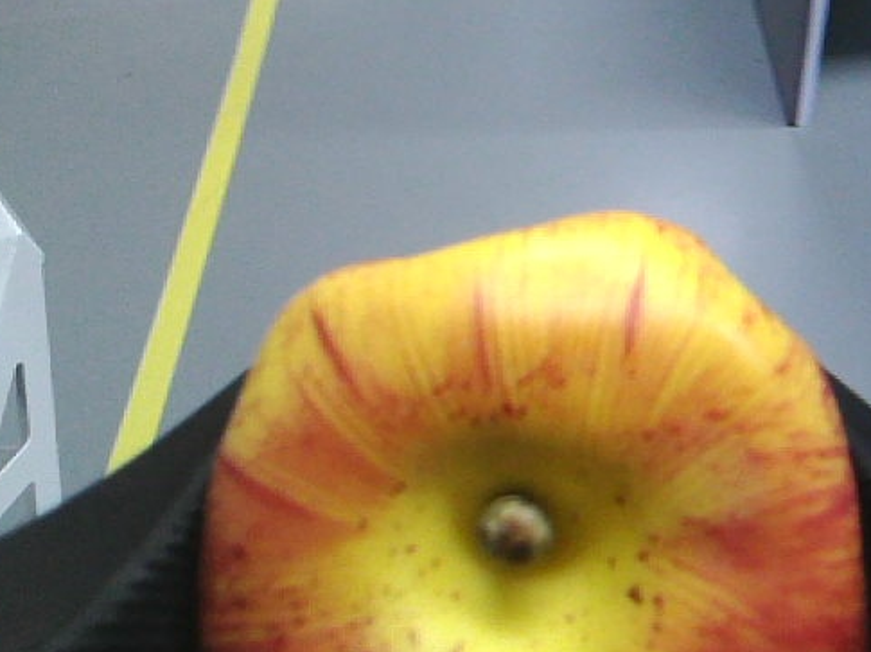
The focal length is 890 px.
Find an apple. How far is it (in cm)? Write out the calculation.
Location: (541, 440)
Endpoints: (225, 434), (843, 434)
Size in pixels = 843 - 225 = 618 px
Real size ≈ 6.4 cm
Distance from the camera = focal length × real size / size in pixels = 890 × 6.4 / 618 = 9.2 cm
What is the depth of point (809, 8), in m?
1.29
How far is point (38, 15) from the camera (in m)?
1.94
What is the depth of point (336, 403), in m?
0.09
